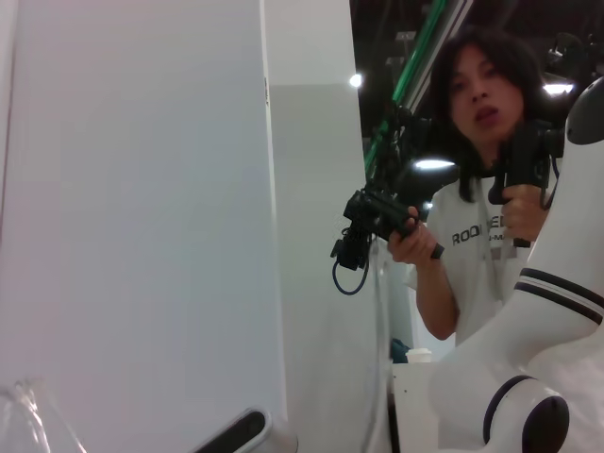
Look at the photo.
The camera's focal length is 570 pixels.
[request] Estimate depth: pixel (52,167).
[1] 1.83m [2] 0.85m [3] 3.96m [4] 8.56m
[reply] 2
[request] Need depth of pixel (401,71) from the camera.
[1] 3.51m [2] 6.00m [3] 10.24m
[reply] 2
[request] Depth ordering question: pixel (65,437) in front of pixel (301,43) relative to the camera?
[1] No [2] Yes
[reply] 2
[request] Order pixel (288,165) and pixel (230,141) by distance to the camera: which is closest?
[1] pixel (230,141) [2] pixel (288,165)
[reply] 1
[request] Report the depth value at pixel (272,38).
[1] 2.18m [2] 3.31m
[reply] 1
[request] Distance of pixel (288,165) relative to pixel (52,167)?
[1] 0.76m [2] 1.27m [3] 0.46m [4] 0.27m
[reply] 2
